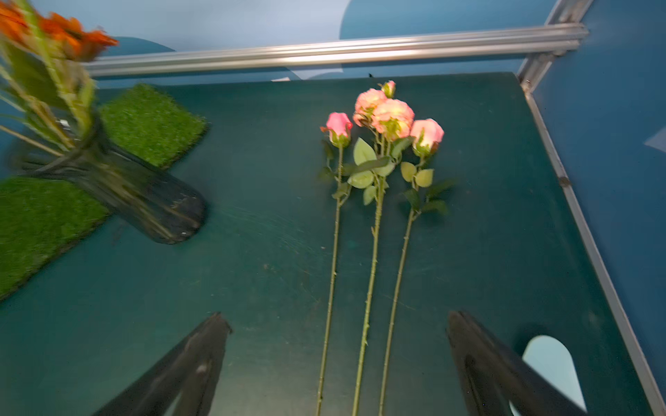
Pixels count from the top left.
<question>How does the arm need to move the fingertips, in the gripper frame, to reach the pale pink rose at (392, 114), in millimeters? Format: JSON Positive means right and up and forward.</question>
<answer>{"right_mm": 102, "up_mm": 30, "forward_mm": 369}</answer>
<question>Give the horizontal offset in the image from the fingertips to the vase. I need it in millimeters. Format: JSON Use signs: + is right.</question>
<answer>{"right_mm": -281}</answer>
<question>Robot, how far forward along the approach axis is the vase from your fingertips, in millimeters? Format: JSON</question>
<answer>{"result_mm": 241}</answer>
